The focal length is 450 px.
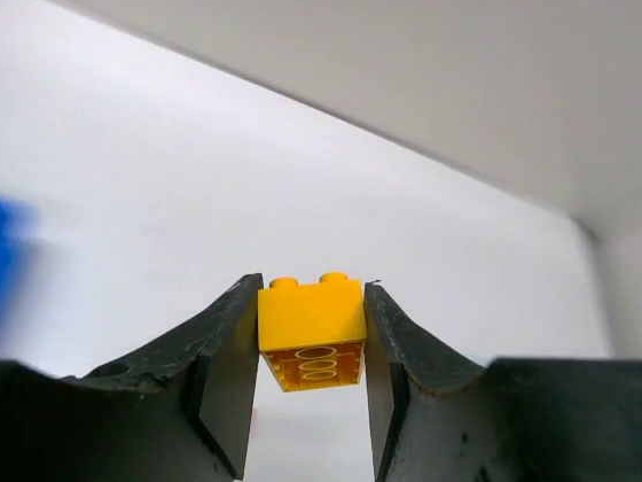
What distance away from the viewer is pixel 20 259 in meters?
0.418

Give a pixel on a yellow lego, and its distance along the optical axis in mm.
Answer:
[311,326], 132 mm

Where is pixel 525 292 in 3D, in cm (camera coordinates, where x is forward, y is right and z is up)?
(75.1, 34.6, -8.6)

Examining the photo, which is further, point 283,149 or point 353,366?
point 283,149

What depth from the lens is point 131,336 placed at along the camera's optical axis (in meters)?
0.437

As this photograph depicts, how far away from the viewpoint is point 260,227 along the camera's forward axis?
1.823 feet

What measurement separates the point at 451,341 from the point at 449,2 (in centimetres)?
43.4

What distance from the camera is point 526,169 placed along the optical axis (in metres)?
0.780

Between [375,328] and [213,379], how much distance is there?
4.1cm

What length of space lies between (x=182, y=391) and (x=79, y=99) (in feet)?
1.763

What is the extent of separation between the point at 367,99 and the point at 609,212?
56.2cm

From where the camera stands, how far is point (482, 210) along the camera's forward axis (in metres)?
0.783

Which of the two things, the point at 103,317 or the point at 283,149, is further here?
the point at 283,149

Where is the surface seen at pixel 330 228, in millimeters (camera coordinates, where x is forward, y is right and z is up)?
(607, 13, 16)

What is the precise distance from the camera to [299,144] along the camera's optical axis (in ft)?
2.107

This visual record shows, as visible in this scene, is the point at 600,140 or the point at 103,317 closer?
the point at 103,317

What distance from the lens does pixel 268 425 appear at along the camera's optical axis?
0.466m

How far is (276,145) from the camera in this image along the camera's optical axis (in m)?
0.620
